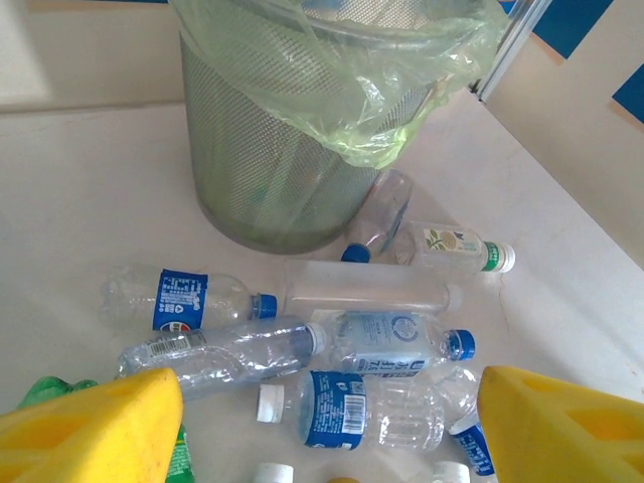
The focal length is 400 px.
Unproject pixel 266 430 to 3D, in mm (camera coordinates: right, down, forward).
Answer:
(-51, 171, 355)

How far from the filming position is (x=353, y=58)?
0.238 metres

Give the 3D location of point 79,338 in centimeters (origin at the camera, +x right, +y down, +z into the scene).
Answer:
(-22.4, 9.0, 36.2)

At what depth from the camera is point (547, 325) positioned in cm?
50.7

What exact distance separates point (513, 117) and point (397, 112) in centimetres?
68.0

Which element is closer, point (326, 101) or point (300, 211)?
point (326, 101)

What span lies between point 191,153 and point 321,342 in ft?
0.811

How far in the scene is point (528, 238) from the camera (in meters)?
0.598

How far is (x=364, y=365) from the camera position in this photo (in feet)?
1.192

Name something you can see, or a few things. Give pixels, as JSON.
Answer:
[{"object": "blue-labelled clear bottle", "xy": [352, 408]}]

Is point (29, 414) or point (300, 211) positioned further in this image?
point (300, 211)

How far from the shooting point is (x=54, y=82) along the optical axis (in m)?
0.515

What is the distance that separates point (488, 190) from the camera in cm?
64.5

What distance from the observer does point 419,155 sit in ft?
2.146

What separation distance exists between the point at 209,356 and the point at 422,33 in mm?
270

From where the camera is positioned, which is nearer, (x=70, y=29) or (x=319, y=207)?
(x=319, y=207)

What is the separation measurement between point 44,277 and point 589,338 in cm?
64.2

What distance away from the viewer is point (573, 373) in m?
0.472
